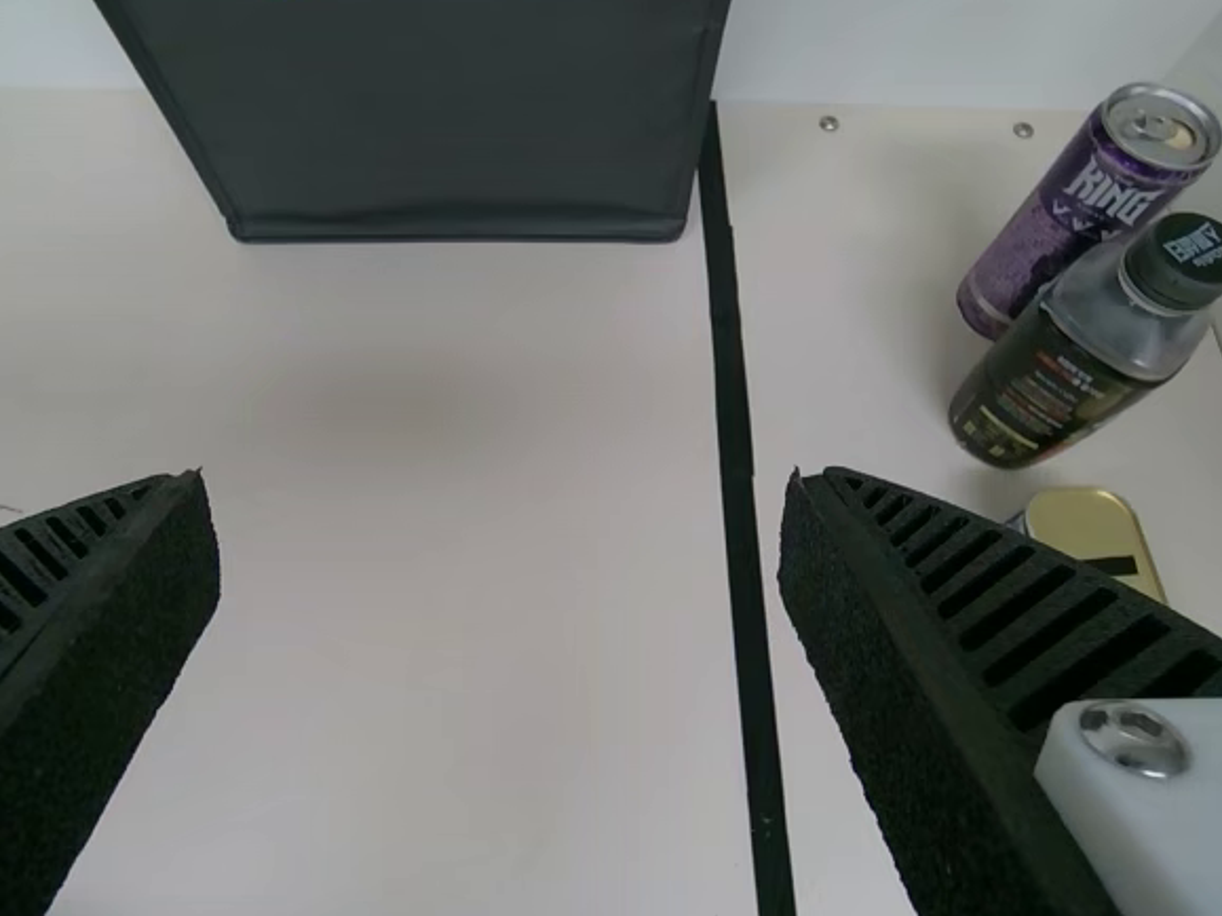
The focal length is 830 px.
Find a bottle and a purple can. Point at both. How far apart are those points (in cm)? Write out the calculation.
Bottle: at (1113, 330), depth ≈ 36.4 cm
Purple can: at (1151, 140), depth ≈ 38.2 cm
Offset across the image ≈ 9.6 cm
Depth offset = 38.2 - 36.4 = 1.8 cm
Straight-line distance = √(offset across the image² + depth offset²) = √(9.6² + 1.8²) = 9.8 cm
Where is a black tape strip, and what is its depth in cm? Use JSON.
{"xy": [729, 347], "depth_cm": 50.5}
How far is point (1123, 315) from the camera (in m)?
0.36
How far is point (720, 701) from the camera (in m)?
0.42
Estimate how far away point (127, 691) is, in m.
0.09
